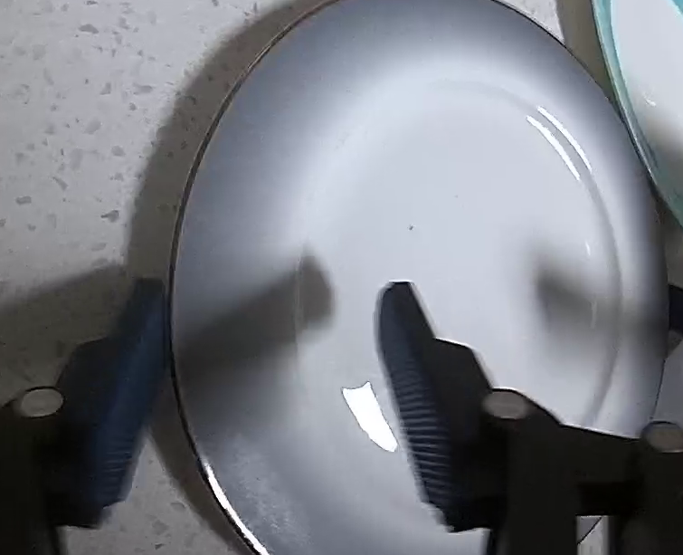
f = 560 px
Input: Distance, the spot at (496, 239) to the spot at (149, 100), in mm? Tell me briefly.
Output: A string stretched from the spot at (496, 239) to the spot at (149, 100) would measure 106 mm.
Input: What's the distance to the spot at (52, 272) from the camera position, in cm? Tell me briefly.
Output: Along the camera's viewing axis, the spot at (52, 272) is 9.9 cm out.
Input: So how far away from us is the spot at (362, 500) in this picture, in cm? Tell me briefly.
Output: From where the picture was taken, the spot at (362, 500) is about 12.9 cm away.
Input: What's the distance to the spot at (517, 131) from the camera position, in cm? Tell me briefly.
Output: The spot at (517, 131) lies at roughly 17.0 cm from the camera.
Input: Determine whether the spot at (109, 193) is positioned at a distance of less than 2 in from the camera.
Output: No
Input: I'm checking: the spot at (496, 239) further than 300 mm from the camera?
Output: No
